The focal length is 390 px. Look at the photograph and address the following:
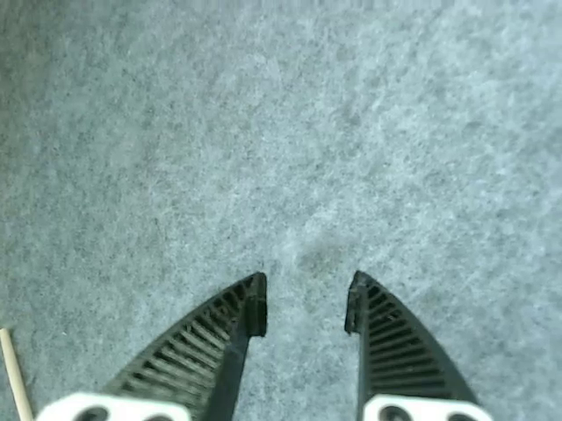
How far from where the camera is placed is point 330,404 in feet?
0.48

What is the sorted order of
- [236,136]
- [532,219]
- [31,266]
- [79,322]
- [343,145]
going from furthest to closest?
[31,266] → [79,322] → [236,136] → [343,145] → [532,219]

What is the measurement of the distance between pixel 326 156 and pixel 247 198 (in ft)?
0.13

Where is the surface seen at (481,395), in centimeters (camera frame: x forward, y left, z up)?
(12.6, -6.0, -5.8)

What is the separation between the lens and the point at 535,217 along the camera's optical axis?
0.405 ft

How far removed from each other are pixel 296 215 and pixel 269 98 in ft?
0.17

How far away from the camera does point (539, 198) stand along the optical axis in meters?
0.12

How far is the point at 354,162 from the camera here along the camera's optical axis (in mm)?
151

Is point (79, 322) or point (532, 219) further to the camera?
point (79, 322)

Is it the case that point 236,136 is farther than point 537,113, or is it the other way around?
point 236,136

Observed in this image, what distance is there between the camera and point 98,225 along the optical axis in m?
0.21

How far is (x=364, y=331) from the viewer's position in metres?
0.10

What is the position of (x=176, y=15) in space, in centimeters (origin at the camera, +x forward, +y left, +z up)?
(19.9, 5.7, 9.8)

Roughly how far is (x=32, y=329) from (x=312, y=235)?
18.1cm

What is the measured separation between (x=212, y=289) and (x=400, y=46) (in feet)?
0.41

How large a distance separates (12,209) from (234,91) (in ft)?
0.56

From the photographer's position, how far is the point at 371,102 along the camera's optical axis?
15.0cm

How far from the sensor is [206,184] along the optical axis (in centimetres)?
18.0

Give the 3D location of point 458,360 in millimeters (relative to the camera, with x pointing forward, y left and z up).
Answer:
(129, -55, -49)

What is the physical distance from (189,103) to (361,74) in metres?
0.09

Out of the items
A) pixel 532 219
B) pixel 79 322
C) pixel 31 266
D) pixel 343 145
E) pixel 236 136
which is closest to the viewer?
pixel 532 219

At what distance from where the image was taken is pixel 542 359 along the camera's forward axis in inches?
4.70

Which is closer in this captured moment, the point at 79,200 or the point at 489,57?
the point at 489,57
